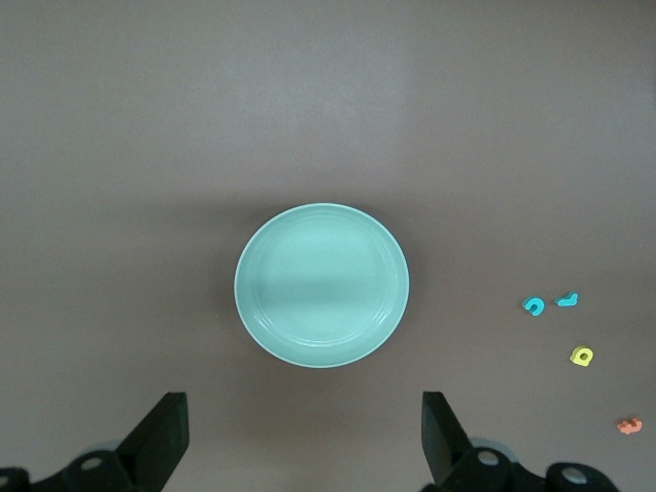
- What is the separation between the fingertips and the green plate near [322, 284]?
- 0.310 meters.
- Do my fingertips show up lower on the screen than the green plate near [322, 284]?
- Yes.
